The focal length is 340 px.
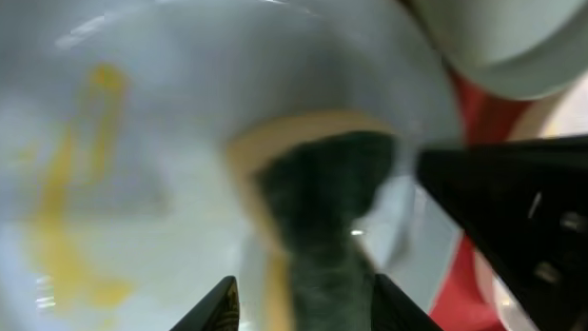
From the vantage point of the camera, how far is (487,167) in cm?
12.3

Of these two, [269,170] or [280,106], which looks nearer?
[269,170]

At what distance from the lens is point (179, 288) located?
12.4 cm

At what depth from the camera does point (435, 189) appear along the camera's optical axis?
147mm

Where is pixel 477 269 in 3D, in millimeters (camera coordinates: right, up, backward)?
(112, -63, -201)

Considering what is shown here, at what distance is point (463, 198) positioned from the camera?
0.447 feet

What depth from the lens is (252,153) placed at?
4.25 inches

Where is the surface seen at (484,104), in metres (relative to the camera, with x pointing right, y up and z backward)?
(0.098, 0.031, -0.173)

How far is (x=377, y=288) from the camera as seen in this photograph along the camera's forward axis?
0.281ft

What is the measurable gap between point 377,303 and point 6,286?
104 millimetres

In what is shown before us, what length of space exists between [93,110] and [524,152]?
0.14 metres

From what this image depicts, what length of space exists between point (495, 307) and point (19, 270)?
9.28 inches

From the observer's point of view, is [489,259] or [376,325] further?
[489,259]

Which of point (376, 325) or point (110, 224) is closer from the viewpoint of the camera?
point (376, 325)

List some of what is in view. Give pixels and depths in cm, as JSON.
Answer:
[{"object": "sponge", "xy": [317, 235], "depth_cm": 10.6}]

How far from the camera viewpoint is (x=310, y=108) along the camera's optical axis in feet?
0.42

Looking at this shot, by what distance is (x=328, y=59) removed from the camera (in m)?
0.13

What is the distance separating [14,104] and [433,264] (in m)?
0.17
